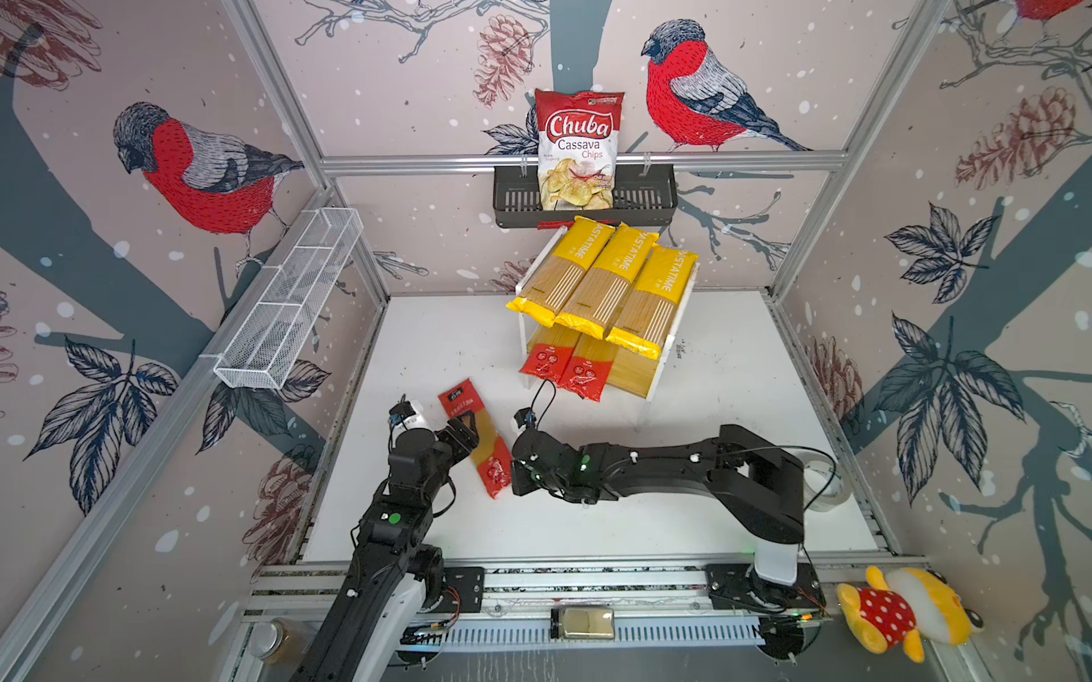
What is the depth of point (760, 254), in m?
1.188
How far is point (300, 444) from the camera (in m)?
0.904
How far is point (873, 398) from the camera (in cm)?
89.1
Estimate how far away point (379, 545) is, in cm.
54.6
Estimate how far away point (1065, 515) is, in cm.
55.8
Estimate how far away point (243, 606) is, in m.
0.733
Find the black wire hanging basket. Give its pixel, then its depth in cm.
(645, 194), 96.0 cm
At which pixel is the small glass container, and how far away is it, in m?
(568, 623), 0.680 m
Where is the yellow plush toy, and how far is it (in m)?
(900, 608), 0.677 m
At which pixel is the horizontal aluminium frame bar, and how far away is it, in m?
(741, 163), 0.961 m
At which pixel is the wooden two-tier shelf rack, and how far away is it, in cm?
(521, 280), 75.9 cm
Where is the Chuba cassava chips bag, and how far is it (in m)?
(577, 131), 0.855 m
